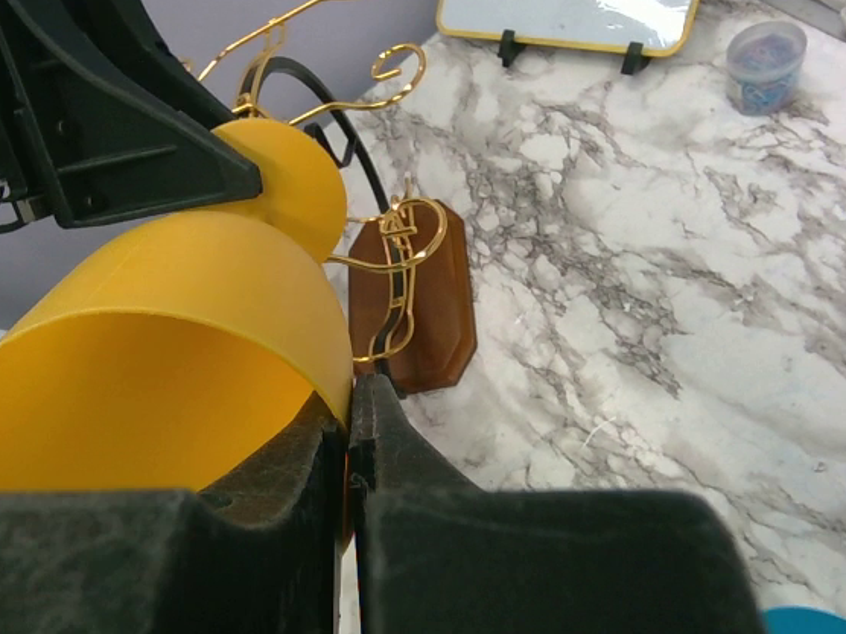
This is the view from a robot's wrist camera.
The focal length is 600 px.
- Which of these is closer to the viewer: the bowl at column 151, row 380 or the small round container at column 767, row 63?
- The bowl is closest.
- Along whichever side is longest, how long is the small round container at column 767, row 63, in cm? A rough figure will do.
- I'd say 8cm.
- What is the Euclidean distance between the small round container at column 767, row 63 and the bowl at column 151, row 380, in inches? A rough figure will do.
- Approximately 23in.
